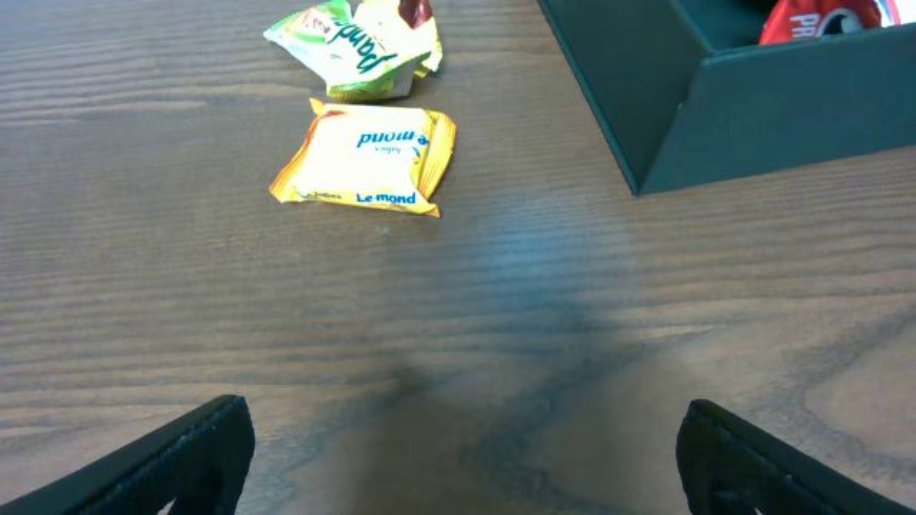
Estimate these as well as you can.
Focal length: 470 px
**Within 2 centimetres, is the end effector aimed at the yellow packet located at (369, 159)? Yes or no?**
no

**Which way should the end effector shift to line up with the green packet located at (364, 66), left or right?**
left

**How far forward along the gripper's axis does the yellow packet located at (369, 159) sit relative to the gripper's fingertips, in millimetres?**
144 millimetres

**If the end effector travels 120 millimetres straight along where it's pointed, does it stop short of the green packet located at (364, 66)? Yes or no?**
yes

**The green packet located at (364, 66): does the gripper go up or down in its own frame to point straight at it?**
up

